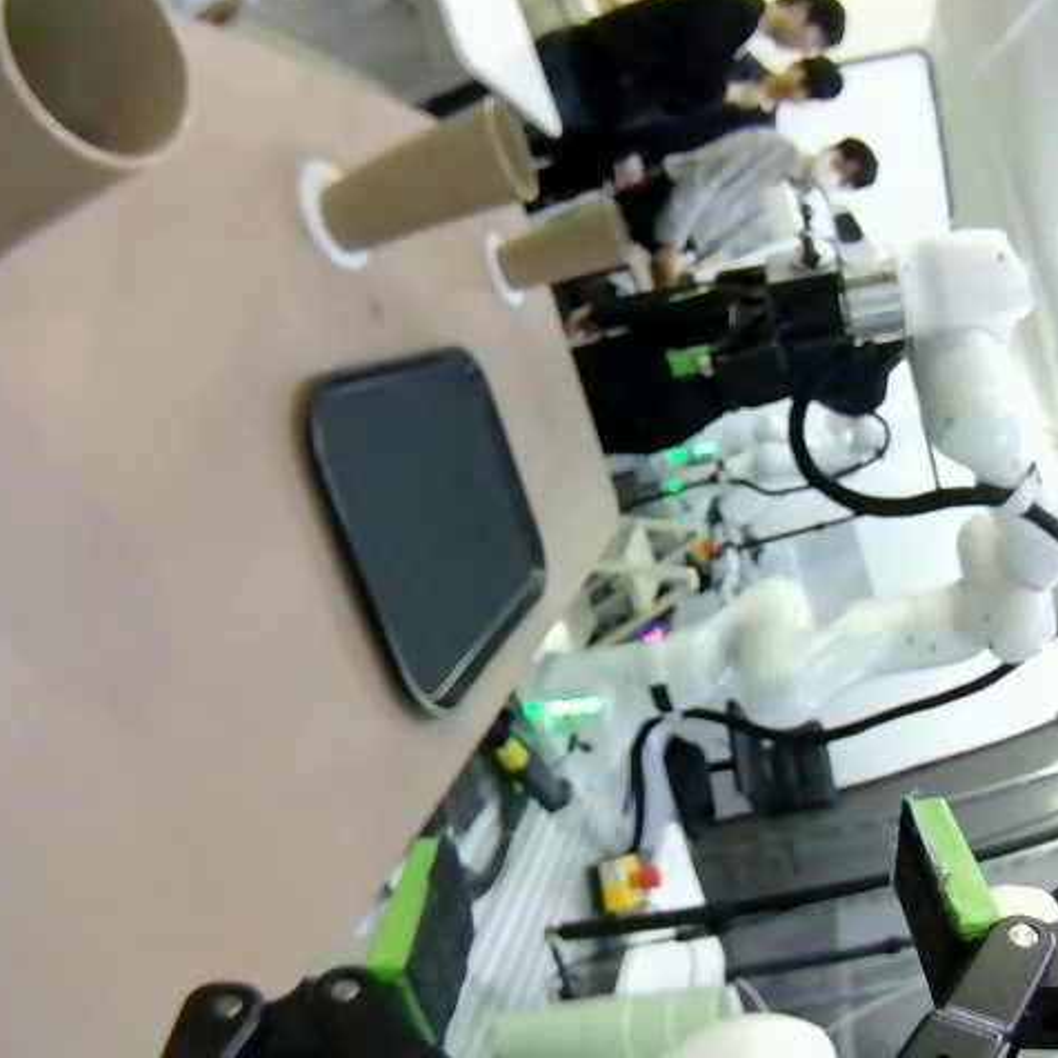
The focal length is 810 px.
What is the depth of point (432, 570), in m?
0.633
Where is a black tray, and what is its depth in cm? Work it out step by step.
Position in the image: (416, 470)
Edges: (381, 368), (482, 667)
Apparent span = sqrt((482 - 381)**2 + (667 - 368)**2) = 316 px
Actual span ~ 26.0 cm
Depth = focal length * actual span / apparent span = 810 * 26.0 / 316 = 66.6 cm
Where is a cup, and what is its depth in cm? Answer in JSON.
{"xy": [465, 167], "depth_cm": 55.1}
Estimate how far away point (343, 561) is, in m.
0.520
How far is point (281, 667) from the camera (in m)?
0.432
